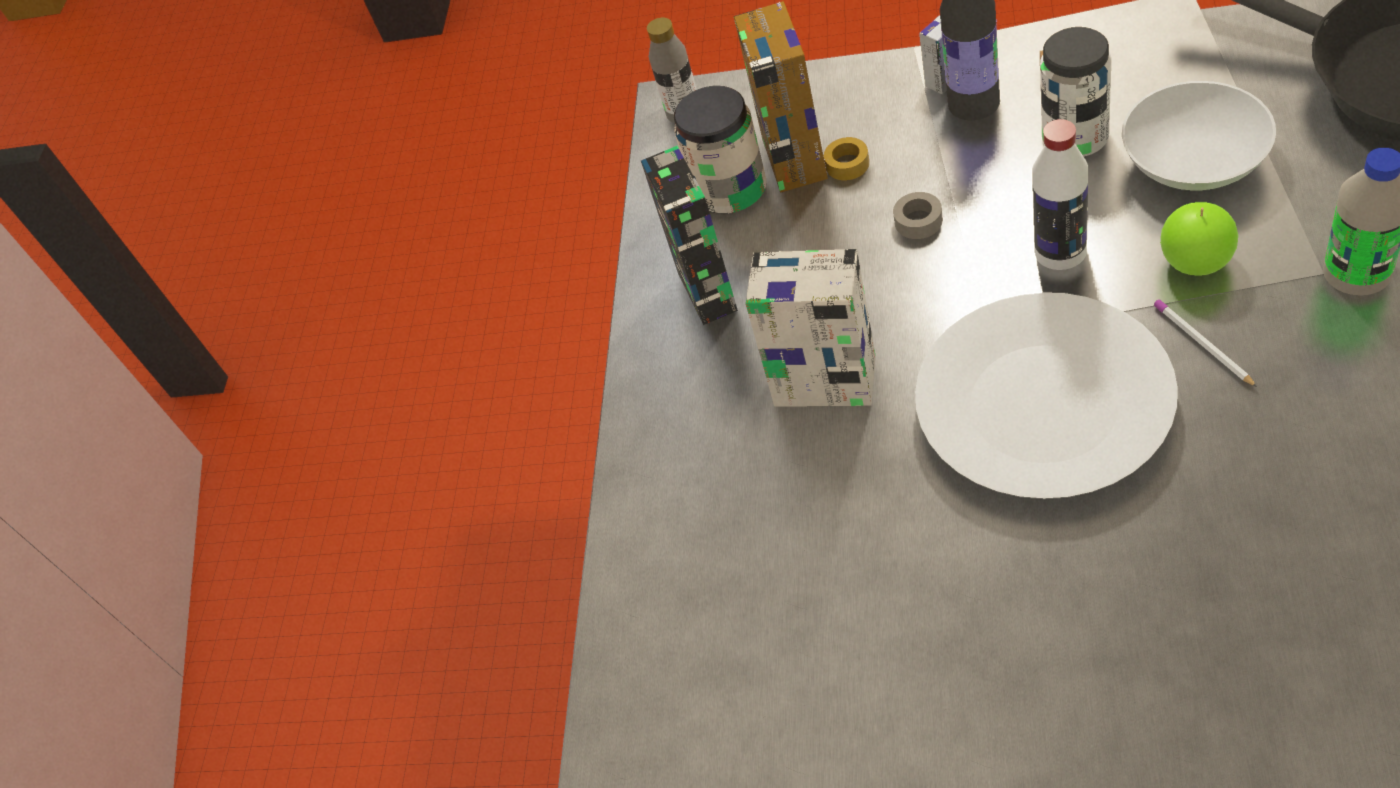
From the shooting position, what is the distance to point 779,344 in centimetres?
134.6

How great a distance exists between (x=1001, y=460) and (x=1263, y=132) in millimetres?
480

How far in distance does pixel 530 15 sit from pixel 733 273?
5.811 feet

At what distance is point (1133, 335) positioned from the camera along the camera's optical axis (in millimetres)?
1368

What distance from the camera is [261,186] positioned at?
2.960 metres

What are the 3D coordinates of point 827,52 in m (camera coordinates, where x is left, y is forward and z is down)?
(-0.259, 2.840, -0.692)

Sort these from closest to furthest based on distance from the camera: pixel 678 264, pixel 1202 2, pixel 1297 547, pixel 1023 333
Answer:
pixel 1297 547
pixel 1023 333
pixel 678 264
pixel 1202 2

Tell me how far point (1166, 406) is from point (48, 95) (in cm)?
292.2

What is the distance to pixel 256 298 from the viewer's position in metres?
2.757

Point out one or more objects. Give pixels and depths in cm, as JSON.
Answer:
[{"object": "bottle", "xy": [1366, 227], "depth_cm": 129.3}, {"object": "plate", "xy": [1046, 395], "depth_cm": 136.6}]

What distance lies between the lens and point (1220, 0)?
8.834ft

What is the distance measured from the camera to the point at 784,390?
1406mm

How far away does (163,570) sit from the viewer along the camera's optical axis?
7.481 ft

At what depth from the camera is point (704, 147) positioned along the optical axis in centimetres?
152.5

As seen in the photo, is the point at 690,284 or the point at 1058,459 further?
the point at 690,284

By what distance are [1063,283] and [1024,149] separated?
0.203m

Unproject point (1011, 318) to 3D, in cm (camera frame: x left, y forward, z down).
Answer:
(-31.5, 141.6, -7.6)

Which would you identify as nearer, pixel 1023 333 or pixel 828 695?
pixel 828 695
